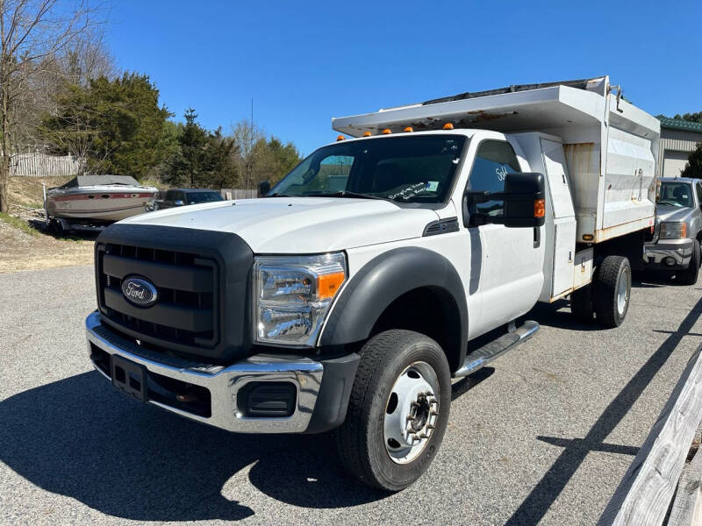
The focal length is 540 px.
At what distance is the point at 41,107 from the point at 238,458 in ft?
56.9

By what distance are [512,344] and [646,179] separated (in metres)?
4.70

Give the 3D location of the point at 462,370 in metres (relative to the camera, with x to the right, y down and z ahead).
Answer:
(0.73, 0.70, 3.50)

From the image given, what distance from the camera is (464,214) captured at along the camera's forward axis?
3.57 metres

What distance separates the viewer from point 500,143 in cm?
429

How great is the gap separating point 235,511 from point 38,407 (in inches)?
85.3

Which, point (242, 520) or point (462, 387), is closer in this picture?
point (242, 520)

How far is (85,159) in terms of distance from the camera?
28.9 m

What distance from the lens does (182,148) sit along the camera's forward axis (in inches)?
1699

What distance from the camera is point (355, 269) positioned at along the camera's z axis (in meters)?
2.70

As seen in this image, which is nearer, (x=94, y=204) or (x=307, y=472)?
(x=307, y=472)

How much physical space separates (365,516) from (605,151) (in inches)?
169

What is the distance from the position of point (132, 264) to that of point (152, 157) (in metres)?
34.1

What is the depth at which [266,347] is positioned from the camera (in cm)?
261

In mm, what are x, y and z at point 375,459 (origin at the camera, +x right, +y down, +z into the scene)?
(122, 998, 2711)

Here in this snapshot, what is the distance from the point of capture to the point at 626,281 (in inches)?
259

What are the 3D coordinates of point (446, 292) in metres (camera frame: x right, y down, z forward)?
(0.58, 0.18, 3.28)

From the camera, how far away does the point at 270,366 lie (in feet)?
8.08

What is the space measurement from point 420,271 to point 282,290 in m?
0.85

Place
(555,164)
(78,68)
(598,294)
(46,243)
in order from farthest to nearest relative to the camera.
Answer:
(78,68)
(46,243)
(598,294)
(555,164)

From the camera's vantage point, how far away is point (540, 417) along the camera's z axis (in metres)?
3.93

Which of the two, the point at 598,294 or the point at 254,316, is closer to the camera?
the point at 254,316

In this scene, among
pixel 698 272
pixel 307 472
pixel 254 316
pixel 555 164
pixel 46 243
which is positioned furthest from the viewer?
pixel 46 243
